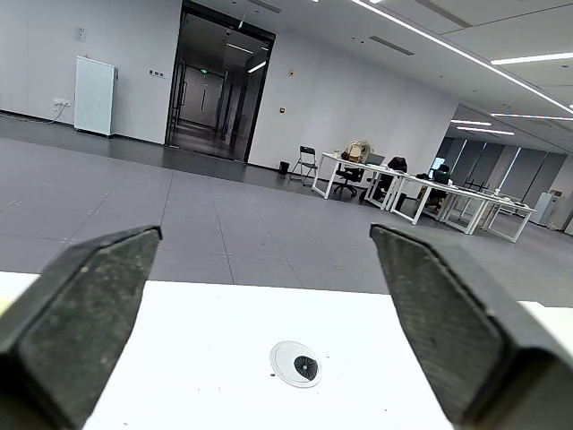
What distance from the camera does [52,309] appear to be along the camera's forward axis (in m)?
0.050

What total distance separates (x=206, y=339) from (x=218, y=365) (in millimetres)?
37

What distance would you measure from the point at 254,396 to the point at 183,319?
120mm

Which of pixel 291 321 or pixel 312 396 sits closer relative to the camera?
pixel 312 396

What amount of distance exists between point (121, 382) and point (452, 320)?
268 mm

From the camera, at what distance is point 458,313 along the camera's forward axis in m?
0.056

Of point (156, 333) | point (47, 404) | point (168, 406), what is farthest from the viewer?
point (156, 333)

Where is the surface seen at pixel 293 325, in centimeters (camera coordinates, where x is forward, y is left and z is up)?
(35.3, -1.8, -13.5)

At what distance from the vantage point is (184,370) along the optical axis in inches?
10.06

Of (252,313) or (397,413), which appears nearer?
(397,413)

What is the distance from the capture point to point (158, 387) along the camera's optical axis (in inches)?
9.23

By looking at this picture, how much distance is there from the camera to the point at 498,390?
0.047 meters

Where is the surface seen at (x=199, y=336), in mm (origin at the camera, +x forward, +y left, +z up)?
(298, 88, -125)

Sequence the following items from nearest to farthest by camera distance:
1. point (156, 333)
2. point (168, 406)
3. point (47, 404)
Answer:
1. point (47, 404)
2. point (168, 406)
3. point (156, 333)

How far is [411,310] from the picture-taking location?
7.2 cm

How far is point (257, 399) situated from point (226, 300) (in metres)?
0.142

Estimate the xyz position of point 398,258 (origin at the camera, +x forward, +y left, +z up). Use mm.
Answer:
(79, -35, -11)

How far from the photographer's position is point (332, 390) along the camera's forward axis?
0.906ft

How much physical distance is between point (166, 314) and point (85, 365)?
0.929ft

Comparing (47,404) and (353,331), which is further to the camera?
(353,331)

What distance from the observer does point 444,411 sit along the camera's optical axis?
61 mm

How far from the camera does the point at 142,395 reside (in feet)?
0.736
